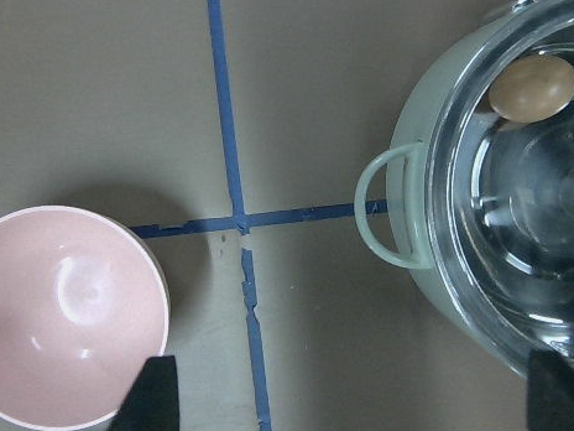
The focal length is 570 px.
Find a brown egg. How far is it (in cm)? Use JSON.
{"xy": [536, 87], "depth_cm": 38.6}
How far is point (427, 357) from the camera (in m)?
0.483
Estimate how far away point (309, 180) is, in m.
0.476
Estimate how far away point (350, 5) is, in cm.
47.0
